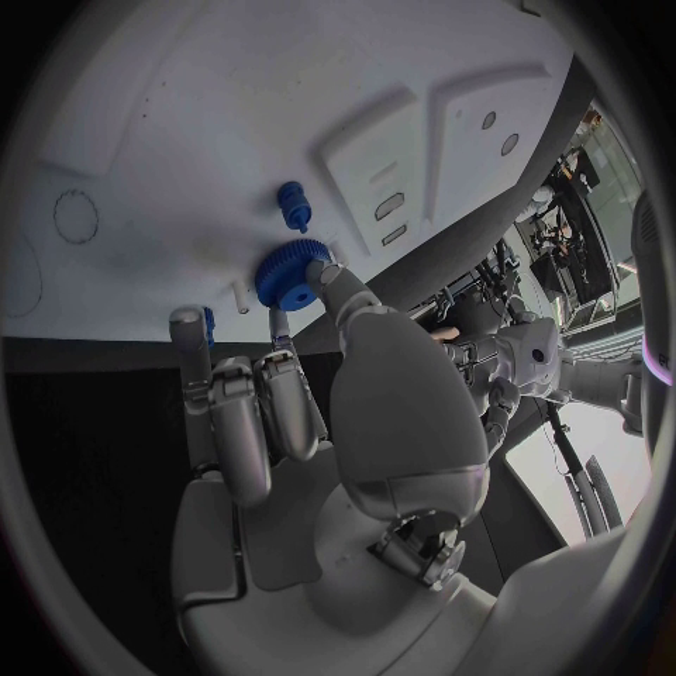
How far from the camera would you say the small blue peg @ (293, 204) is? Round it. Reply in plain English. The distance from the camera to the small blue peg @ (293, 204) is 8 centimetres.
